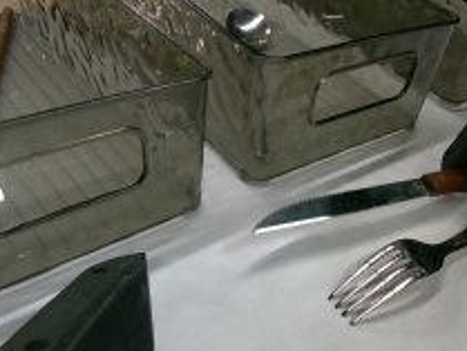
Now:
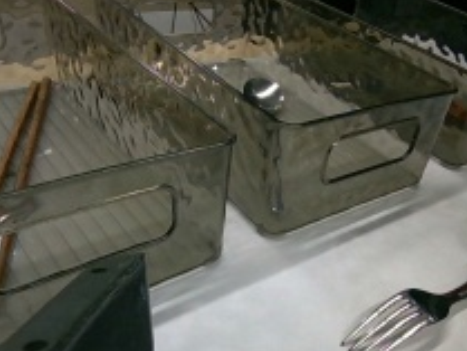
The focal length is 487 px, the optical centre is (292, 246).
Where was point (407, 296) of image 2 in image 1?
[399, 247]
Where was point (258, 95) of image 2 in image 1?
[241, 27]
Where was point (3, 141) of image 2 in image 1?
out of view
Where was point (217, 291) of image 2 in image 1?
[197, 243]
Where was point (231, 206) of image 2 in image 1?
[210, 150]
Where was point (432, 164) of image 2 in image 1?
[429, 103]
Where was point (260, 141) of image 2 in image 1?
[241, 79]
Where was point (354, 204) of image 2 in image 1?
[344, 148]
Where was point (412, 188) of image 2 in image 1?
[407, 130]
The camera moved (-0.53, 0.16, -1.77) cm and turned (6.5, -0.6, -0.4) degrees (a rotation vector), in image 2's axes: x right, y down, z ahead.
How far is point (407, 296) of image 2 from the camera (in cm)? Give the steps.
Same point in image 1: (399, 247)
Lens distortion: small
Without the rotation = (399, 247) rotated by (-6.5, 0.6, 0.4) degrees = (405, 303)
Shift in y = 303 - 296 = 7 px, too small to triangulate
Depth by eye ~ 25.3 cm
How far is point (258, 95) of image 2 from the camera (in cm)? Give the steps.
Same point in image 1: (241, 27)
Lens distortion: small
Without the rotation = (241, 27) rotated by (-6.5, 0.6, 0.4) degrees = (249, 90)
Shift in x = 249 - 258 = -9 px, too small to triangulate
Depth by eye ~ 41.4 cm
